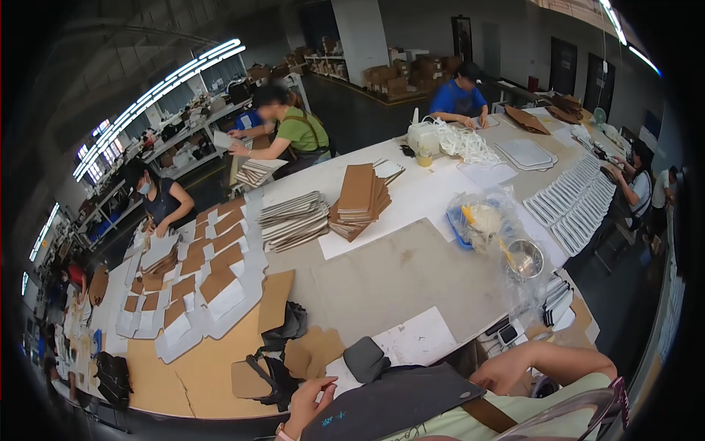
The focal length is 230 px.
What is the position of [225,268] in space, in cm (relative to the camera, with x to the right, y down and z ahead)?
(-58.9, 20.6, 98.0)

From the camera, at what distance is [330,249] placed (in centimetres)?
94.0

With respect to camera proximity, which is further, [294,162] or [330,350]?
[294,162]

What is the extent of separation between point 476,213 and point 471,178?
0.42 m

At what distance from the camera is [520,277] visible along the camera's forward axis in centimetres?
55.2

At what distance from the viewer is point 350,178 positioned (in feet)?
3.16

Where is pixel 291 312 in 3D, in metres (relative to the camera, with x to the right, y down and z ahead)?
(-0.188, 0.298, 0.721)

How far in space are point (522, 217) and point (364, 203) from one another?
767 millimetres

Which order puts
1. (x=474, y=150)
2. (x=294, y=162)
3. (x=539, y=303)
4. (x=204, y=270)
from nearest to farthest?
(x=539, y=303)
(x=204, y=270)
(x=474, y=150)
(x=294, y=162)

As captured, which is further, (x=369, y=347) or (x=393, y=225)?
(x=393, y=225)

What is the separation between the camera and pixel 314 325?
73.9 centimetres

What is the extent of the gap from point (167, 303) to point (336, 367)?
0.98 m

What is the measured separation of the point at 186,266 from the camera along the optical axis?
1.04m

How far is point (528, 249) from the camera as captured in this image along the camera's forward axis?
2.070 feet

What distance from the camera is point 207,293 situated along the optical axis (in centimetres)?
89.3

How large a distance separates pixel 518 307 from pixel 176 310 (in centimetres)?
147.1

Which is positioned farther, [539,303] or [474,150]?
[474,150]

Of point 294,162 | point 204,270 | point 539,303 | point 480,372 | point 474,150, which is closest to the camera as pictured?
point 480,372

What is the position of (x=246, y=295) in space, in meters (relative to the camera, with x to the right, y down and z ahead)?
(-0.422, 0.294, 0.859)

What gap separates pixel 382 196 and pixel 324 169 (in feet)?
1.77

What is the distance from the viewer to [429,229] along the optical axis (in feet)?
2.96

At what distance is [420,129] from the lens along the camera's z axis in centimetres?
113.4

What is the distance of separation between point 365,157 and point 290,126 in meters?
0.50
